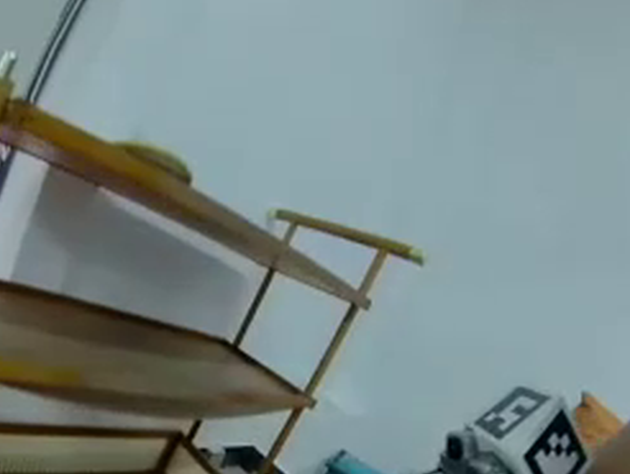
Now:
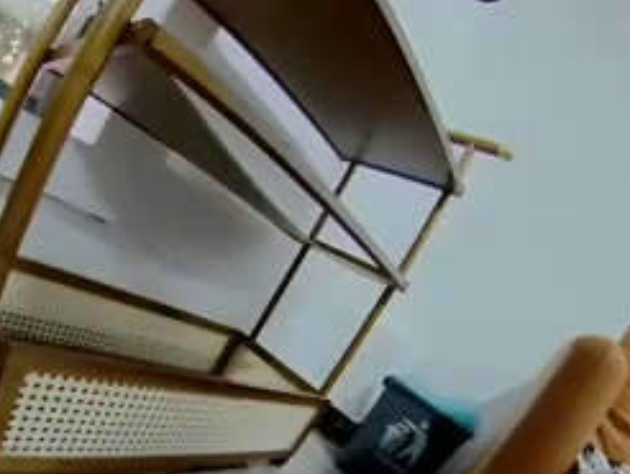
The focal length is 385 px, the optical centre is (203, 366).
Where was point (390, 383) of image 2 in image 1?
[332, 465]
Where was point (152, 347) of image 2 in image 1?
[91, 461]
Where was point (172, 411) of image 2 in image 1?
out of view
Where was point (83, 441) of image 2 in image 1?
out of view
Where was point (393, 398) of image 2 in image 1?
out of view
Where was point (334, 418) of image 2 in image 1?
out of view
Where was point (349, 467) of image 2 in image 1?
out of view
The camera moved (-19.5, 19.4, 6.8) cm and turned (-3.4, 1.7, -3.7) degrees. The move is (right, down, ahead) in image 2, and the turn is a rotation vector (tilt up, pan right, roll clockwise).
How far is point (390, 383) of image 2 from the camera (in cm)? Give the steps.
Same point in image 1: (332, 465)
Lens distortion: too large to triangulate
Depth by eye ≈ 96.3 cm
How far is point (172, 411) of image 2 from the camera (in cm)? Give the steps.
Same point in image 1: out of view, so can't triangulate
Depth by eye ≈ 47.9 cm
